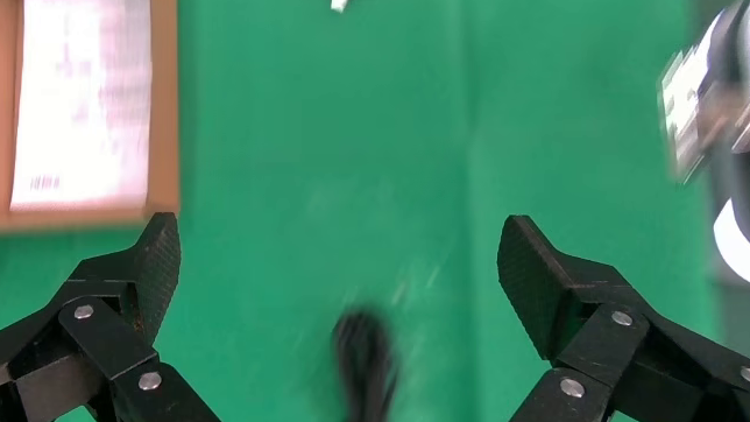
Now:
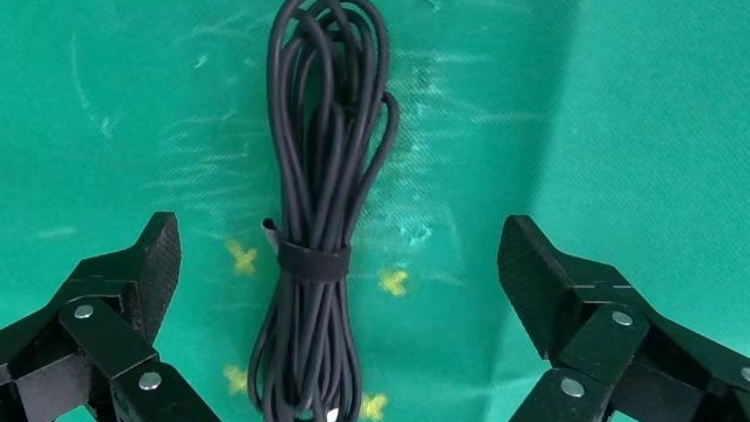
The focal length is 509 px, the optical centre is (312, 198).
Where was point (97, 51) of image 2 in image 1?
[243, 341]
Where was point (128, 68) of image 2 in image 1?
[260, 349]
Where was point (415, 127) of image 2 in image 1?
[414, 368]
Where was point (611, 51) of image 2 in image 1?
[507, 320]
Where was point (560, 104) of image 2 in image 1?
[488, 349]
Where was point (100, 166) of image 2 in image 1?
[244, 405]
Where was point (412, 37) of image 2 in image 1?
[405, 322]
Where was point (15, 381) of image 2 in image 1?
on the gripper
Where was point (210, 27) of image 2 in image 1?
[301, 325]
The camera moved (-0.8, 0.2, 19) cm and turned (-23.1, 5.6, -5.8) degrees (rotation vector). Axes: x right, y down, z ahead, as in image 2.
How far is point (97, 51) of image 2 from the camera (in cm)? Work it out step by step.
In image 1: (243, 341)
Lens distortion: small
With the camera's turn undone = (243, 341) rotated by (23.1, -5.6, 5.8) degrees = (190, 122)
Shift in x = 190 - 97 = 93 px
Pixels from centre = 190 - 312 = -122 px
Depth = (focal length · move right - pixels from centre · move ahead) / shift = (509 · (-0.8) - (-122) · 19) / 93 = (-407.2 - (-2318)) / 93 = 1910.8 / 93 = 20.5 cm
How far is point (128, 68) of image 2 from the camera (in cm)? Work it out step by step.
In image 1: (260, 349)
Lens distortion: small
With the camera's turn undone = (260, 349) rotated by (23.1, -5.6, 5.8) degrees = (207, 132)
Shift in x = 207 - 128 = 79 px
Pixels from centre = 207 - 312 = -105 px
Depth = (focal length · move right - pixels from centre · move ahead) / shift = (509 · (-0.8) - (-105) · 19) / 79 = (-407.2 - (-1995)) / 79 = 1587.8 / 79 = 20.1 cm
